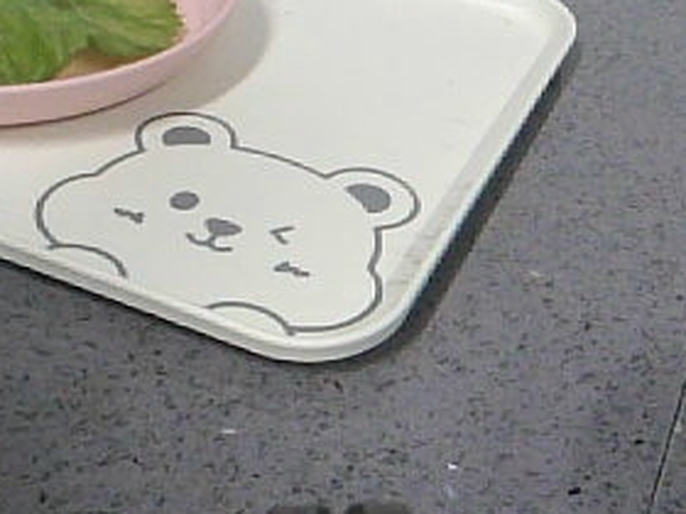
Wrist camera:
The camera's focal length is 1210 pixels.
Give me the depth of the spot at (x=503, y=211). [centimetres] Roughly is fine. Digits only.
42

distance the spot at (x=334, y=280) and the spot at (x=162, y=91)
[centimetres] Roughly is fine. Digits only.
12

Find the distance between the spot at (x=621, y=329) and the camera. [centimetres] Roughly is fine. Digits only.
38

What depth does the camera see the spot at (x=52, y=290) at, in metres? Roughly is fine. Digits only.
0.36

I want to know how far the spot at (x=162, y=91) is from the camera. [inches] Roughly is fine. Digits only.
18

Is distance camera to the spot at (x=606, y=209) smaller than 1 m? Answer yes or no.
Yes.

